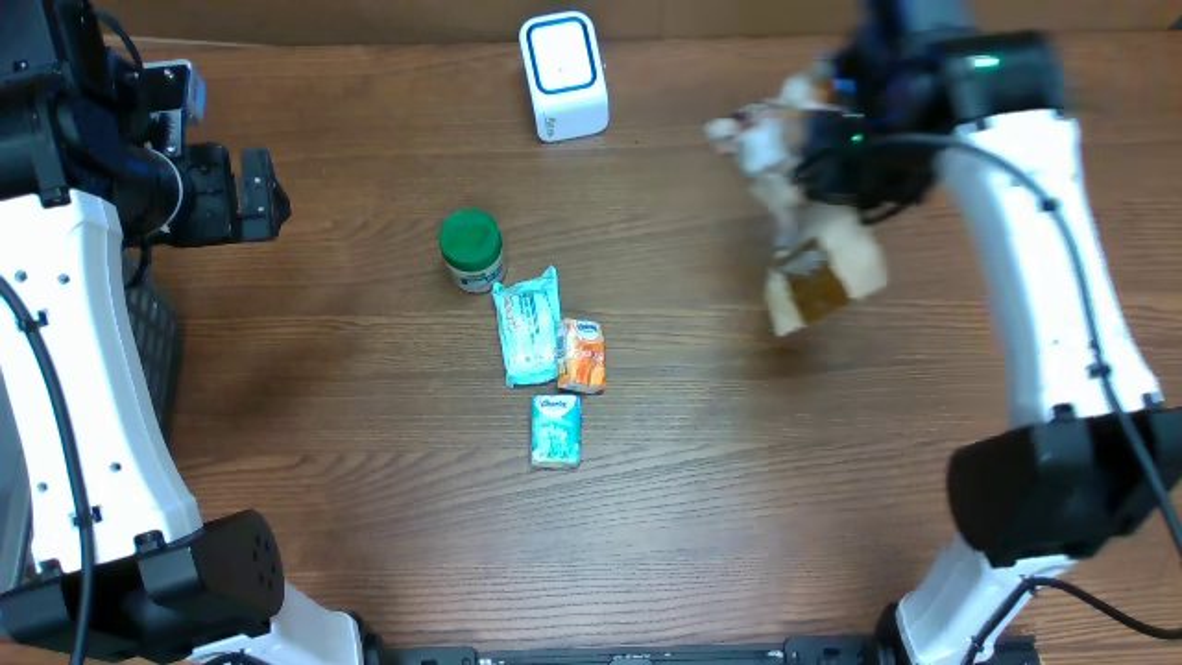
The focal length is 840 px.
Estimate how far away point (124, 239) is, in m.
0.579
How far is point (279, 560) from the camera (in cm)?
51.0
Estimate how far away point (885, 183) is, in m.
0.647
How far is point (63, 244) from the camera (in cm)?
40.0
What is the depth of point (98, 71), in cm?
49.0
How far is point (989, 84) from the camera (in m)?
0.488
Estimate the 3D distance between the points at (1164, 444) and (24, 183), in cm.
57.5
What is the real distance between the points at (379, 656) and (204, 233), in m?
0.369
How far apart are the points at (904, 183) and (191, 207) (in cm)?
53.4
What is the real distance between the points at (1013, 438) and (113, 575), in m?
0.487
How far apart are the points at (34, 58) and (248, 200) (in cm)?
16.5
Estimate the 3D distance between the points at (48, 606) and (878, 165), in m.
0.577
